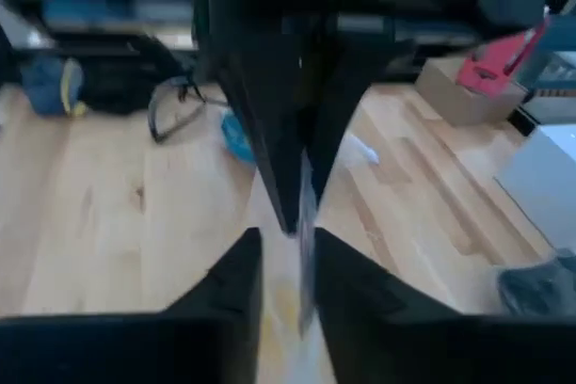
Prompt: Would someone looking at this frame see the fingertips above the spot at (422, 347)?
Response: yes

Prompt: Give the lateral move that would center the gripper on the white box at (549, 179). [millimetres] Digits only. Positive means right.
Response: 298

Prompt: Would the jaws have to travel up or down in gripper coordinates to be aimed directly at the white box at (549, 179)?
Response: down

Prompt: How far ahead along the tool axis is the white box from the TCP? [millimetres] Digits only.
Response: 252

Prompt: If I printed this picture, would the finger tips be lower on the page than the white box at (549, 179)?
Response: yes

